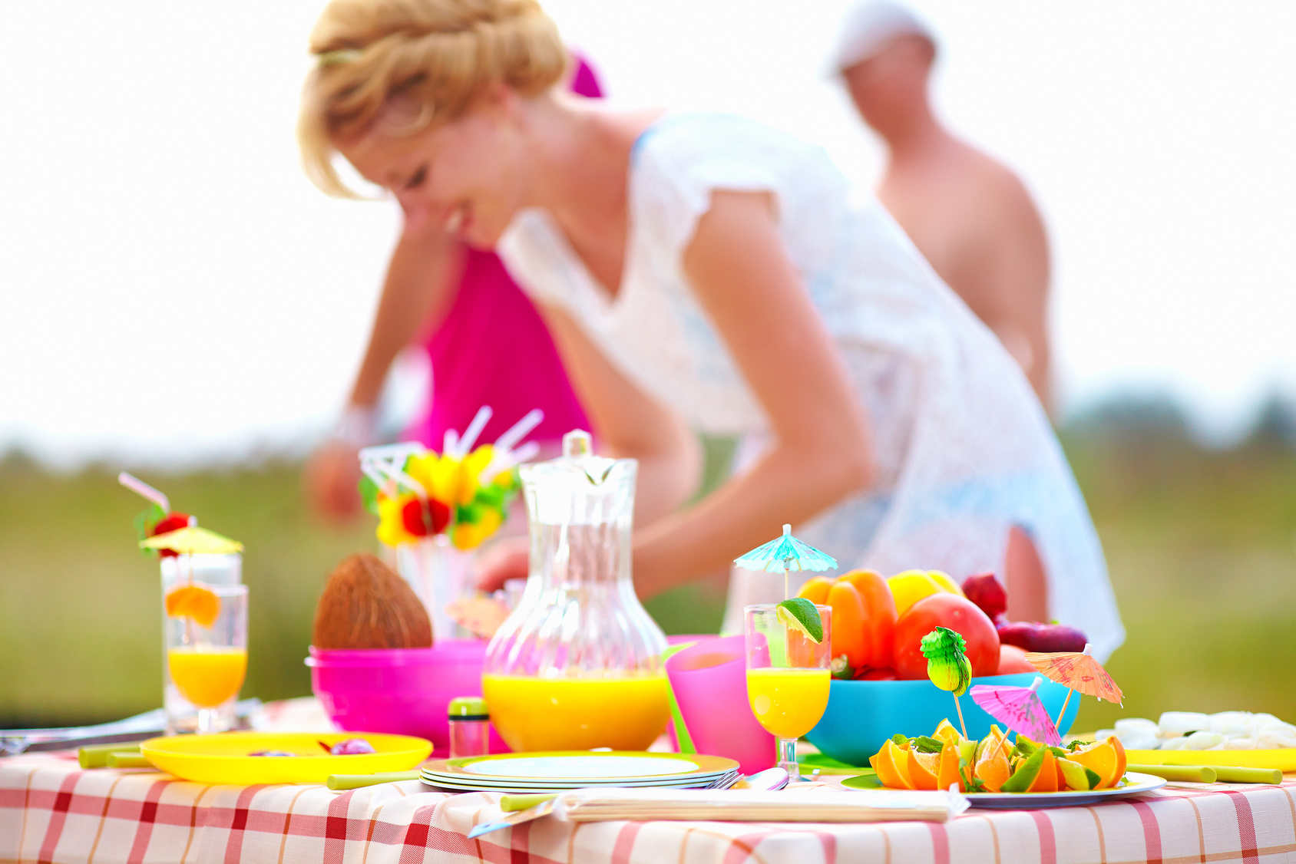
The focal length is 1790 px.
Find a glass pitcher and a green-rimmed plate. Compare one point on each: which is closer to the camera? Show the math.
Glass pitcher: at (578, 617), depth ≈ 164.3 cm
Green-rimmed plate: at (1036, 797), depth ≈ 130.5 cm
Depths: 130.5 < 164.3
Answer: green-rimmed plate
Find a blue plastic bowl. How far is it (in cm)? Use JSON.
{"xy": [913, 714], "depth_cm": 149.7}
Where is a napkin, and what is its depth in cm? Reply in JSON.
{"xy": [744, 806], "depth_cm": 125.1}
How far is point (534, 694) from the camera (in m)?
1.590
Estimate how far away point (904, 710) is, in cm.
149.7
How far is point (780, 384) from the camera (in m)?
2.197
